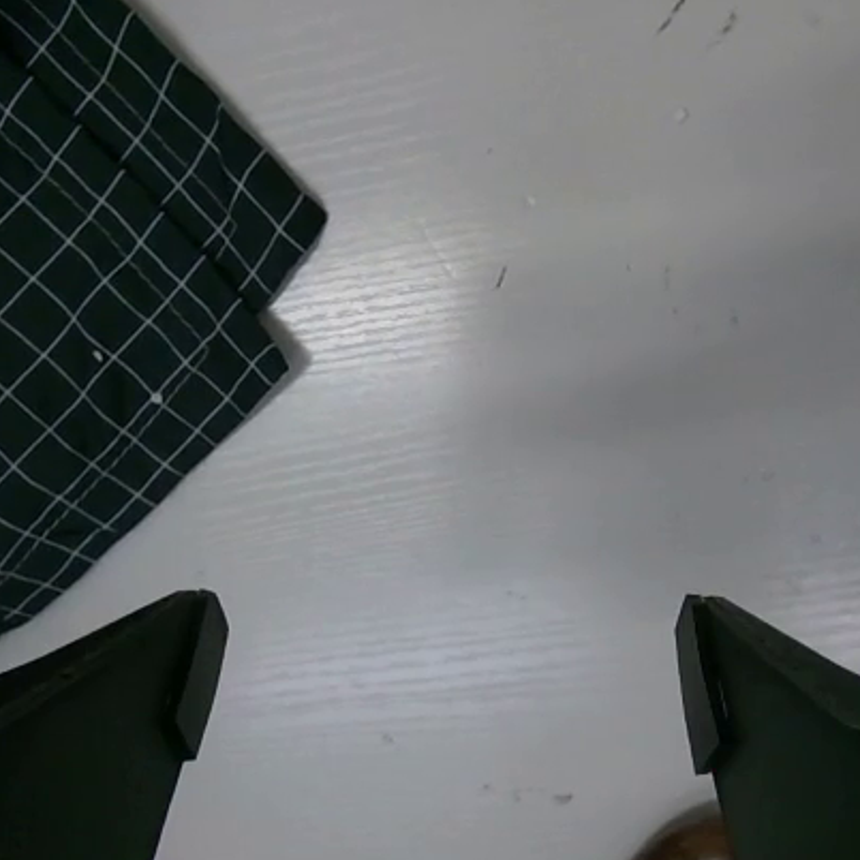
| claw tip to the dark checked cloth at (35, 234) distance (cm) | 19 |
